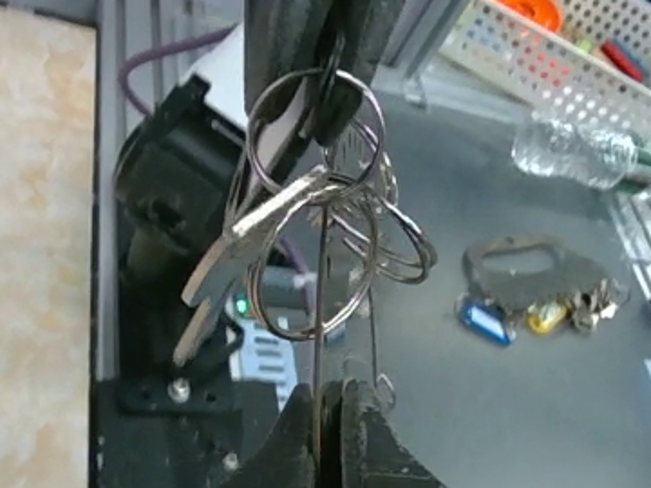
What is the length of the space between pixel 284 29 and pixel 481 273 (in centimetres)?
56.7

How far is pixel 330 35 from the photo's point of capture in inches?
3.98

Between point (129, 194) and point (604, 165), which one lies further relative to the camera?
point (604, 165)

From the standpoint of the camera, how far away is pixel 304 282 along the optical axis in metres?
0.564

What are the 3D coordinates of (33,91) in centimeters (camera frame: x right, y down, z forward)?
(-21.3, -11.0, 58.0)

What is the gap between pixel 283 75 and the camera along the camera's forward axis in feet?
0.330

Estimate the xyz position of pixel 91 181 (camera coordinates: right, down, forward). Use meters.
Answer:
(-0.163, -0.043, 0.551)

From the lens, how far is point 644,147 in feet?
2.627

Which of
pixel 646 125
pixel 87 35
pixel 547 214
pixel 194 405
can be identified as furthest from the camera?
pixel 646 125

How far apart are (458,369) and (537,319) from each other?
104 mm

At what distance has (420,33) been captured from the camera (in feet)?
2.512

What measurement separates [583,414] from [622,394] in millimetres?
58

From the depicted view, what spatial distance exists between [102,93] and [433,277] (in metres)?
0.295

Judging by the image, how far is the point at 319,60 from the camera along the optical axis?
102 mm

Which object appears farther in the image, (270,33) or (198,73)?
(198,73)

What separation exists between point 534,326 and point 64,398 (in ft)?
1.240

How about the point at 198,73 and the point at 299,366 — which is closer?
the point at 198,73

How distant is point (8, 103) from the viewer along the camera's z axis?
0.563 metres

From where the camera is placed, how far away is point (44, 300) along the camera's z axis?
1.565 feet

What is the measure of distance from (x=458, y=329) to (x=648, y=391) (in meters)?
0.189

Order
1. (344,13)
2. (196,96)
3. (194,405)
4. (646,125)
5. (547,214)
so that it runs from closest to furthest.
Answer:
(344,13) < (196,96) < (194,405) < (547,214) < (646,125)

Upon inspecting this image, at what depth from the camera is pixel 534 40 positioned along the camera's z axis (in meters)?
0.817

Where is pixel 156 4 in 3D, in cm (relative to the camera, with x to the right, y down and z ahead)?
(-14.8, -20.8, 70.0)
